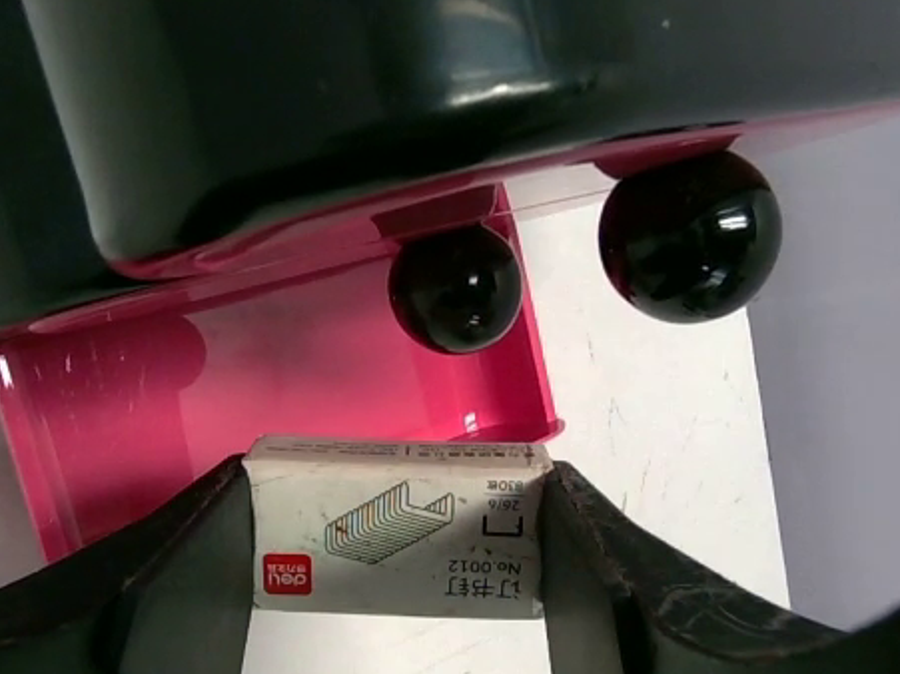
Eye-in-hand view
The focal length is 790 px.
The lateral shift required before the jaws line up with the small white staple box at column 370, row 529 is 4 mm to the left.
